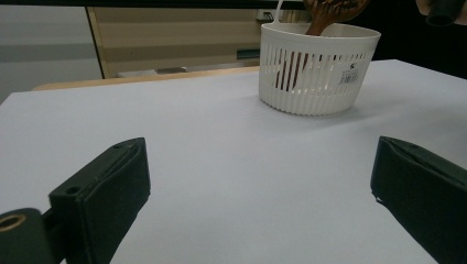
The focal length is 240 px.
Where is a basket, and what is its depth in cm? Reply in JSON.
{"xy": [316, 70], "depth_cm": 28.1}
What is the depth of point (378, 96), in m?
0.397
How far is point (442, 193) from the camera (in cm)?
6.7
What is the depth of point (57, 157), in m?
0.223
